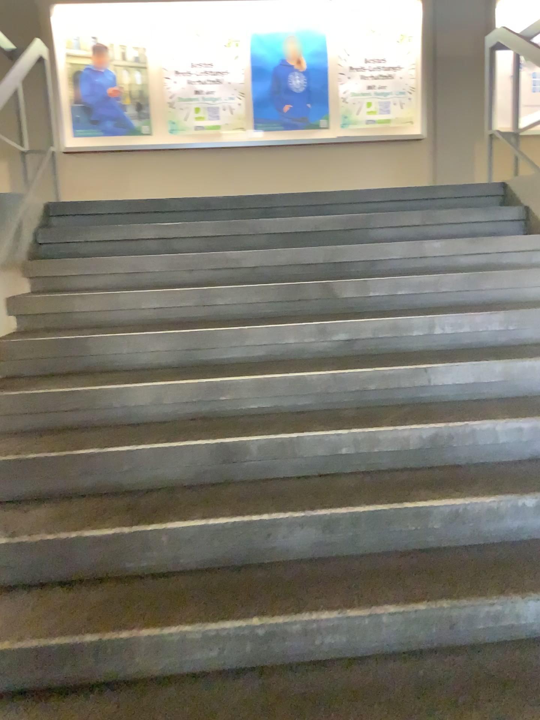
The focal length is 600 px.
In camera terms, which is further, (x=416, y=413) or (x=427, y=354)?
(x=427, y=354)

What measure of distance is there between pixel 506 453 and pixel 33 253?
251 cm

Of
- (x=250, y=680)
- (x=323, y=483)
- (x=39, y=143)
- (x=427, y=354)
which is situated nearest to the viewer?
(x=250, y=680)

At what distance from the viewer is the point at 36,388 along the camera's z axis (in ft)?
7.90

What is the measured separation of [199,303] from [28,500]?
120cm

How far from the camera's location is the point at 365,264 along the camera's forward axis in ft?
9.98

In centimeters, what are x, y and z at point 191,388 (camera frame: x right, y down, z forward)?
(-31, 14, 239)

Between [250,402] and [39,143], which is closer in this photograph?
[250,402]

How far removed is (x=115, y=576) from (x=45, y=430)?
682 millimetres

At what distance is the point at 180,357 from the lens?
2.54 metres

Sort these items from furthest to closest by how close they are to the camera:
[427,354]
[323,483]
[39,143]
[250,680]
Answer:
[39,143] > [427,354] > [323,483] > [250,680]

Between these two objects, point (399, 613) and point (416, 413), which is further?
point (416, 413)

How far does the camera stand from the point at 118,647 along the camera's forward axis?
165 centimetres

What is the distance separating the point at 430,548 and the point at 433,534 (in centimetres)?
5

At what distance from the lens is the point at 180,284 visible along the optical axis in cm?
304

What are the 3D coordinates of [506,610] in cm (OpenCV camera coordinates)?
(67, 73, 168)

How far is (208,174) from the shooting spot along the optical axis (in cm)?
387

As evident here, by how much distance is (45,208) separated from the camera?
354cm

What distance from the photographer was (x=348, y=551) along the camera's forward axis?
6.31ft

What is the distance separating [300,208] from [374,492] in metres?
2.04

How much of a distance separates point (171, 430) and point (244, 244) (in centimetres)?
142

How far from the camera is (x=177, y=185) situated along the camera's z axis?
3793 mm

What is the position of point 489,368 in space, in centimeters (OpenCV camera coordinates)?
(93, 7, 252)
